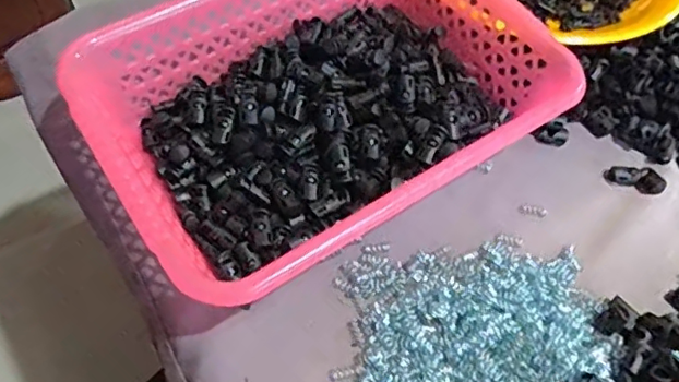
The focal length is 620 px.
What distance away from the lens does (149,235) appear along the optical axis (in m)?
0.328

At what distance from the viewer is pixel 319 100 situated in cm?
43.1

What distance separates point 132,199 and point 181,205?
73mm

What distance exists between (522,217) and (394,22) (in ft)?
0.596

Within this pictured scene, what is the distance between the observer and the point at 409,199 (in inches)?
14.21

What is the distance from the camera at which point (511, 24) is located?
0.456 meters

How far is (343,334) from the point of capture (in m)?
0.393

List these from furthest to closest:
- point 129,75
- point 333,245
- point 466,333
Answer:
point 129,75 → point 466,333 → point 333,245

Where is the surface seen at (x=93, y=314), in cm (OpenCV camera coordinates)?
(-62.5, 31.3, 156.1)

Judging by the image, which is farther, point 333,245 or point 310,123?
point 310,123

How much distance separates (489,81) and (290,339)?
0.832ft

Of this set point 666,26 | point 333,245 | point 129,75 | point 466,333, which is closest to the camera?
point 333,245

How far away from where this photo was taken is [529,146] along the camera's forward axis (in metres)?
0.484

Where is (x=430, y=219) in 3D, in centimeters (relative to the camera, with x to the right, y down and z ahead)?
(6.4, 2.0, 44.0)

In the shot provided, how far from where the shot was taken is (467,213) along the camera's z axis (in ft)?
1.471

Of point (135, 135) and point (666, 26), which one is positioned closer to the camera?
point (135, 135)

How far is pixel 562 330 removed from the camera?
0.386 m

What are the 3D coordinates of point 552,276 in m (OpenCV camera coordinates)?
(0.140, 0.056, 0.414)

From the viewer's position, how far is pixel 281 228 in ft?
1.312

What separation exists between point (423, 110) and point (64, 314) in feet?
4.499

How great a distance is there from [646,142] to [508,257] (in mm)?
158

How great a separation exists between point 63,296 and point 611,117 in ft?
4.592

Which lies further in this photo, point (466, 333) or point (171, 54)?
point (171, 54)
